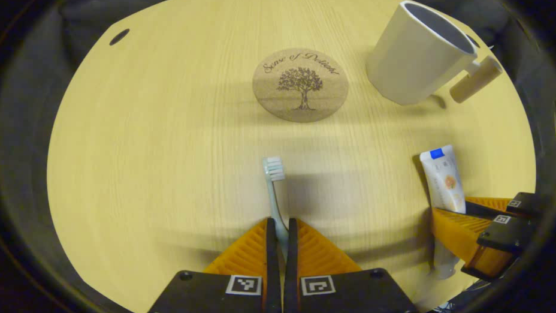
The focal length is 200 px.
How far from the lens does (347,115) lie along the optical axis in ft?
0.509

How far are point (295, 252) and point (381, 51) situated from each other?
189 mm

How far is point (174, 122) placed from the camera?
0.532ft

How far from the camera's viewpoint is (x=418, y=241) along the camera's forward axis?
0.425 feet

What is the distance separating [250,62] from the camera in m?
0.170

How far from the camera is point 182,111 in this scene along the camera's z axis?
6.45 inches

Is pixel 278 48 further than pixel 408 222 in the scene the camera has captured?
Yes

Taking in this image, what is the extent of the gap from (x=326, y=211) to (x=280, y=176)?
49 mm

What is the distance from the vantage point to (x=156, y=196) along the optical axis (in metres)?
0.149

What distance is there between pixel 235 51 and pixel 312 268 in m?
0.227

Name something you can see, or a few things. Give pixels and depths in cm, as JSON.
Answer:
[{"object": "round cork coaster", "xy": [300, 84], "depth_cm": 16.1}, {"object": "wooden desktop", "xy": [156, 153], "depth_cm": 15.7}, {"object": "white cup", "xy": [417, 54], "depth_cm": 9.0}, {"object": "toothbrush", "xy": [272, 166], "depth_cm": 14.9}]

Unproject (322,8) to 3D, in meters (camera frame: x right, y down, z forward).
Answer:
(0.063, -0.242, 0.188)

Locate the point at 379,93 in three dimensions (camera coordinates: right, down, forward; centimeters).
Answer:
(10.1, -6.9, 15.8)

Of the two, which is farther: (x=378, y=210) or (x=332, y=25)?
(x=332, y=25)

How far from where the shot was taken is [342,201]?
0.143 m

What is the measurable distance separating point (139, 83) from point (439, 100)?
1.214 ft

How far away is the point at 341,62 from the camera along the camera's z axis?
0.545ft
